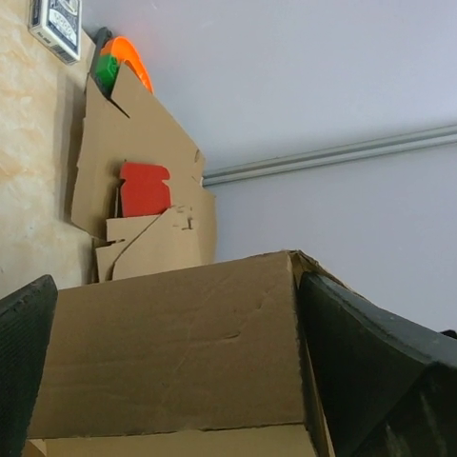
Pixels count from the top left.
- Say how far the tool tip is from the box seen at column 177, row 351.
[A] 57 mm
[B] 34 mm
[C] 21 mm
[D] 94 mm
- B
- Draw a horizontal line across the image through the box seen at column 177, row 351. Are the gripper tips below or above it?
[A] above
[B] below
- A
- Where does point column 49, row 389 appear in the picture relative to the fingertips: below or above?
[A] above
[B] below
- B
